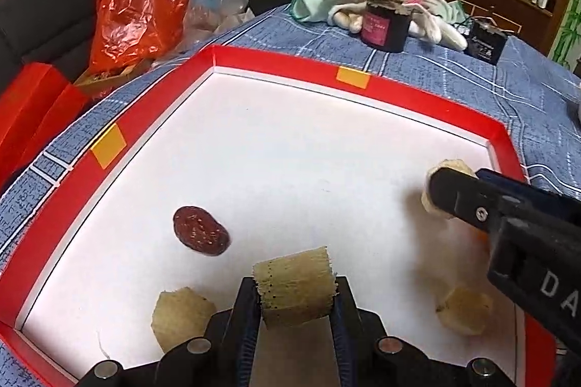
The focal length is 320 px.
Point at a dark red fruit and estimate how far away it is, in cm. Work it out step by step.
Location: (200, 231)
Edges: (176, 210), (222, 253)
Apparent size = √((222 - 176)² + (253 - 210)²) = 63 px
True size ≈ 3.0 cm
Distance from the camera = focal length · true size / apparent size = 320 · 3.0 / 63 = 15.2 cm
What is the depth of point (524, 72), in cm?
36.9
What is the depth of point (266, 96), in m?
0.239
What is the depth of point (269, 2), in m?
0.975
